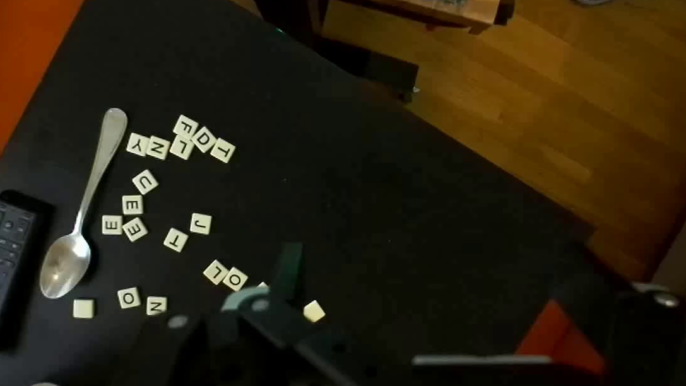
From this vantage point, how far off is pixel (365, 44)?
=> The estimated depth of pixel (365, 44) from the camera is 1329 millimeters.
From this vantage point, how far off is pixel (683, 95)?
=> The estimated depth of pixel (683, 95) from the camera is 1360 millimeters.
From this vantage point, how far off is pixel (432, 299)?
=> The estimated depth of pixel (432, 299) from the camera is 474 millimeters.
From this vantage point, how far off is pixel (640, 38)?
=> The estimated depth of pixel (640, 38) from the camera is 1345 millimeters.
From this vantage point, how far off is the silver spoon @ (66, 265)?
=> The estimated depth of the silver spoon @ (66, 265) from the camera is 458 millimeters.
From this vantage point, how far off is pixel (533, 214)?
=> The estimated depth of pixel (533, 214) from the camera is 467 millimeters.
